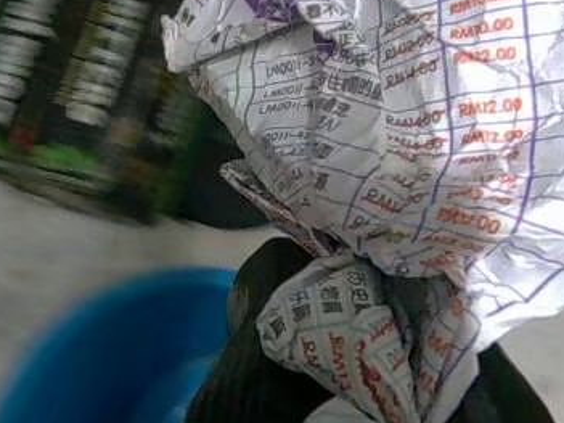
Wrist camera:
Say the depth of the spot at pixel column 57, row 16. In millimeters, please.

588 mm

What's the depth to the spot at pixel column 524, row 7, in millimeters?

65 mm

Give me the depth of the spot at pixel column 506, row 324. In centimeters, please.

6 cm

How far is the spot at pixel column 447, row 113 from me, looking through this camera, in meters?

0.06 m

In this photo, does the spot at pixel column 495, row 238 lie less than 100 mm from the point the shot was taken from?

Yes

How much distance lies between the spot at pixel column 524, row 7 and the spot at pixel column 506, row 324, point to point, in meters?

0.03 m

